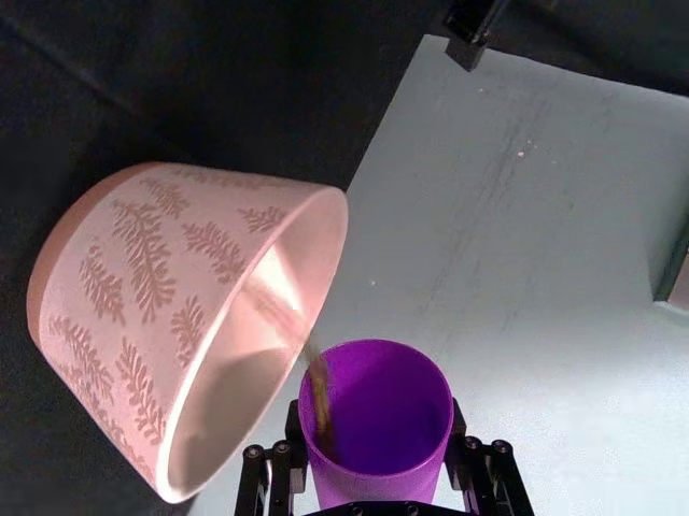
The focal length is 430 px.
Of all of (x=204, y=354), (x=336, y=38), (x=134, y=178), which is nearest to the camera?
(x=204, y=354)

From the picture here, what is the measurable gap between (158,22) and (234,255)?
95 mm

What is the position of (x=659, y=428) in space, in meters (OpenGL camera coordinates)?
(0.501, -0.270, -0.667)

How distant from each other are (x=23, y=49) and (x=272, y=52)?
13.4 cm

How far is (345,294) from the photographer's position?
0.763 meters

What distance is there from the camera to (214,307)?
11.4cm

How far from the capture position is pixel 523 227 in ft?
2.413

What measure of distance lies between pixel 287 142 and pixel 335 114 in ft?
0.249

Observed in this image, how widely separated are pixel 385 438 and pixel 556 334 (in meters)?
0.637

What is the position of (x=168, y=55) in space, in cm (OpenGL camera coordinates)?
(-6.7, 7.8, -16.0)

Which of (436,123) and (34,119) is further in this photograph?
(436,123)

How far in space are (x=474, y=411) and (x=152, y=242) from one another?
27.30 inches

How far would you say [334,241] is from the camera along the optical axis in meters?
0.215

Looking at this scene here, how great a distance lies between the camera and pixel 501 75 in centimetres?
77.6

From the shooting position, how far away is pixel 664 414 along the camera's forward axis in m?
0.669

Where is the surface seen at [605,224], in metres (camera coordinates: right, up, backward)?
(0.447, 0.059, -0.718)

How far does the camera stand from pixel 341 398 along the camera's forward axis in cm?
16.7

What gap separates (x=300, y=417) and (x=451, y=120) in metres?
0.734

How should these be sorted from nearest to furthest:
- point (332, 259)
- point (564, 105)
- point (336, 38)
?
point (332, 259) < point (336, 38) < point (564, 105)

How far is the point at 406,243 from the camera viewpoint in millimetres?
759

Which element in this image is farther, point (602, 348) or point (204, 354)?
point (602, 348)

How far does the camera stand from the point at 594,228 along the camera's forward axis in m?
0.720

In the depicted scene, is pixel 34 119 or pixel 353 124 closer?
pixel 34 119
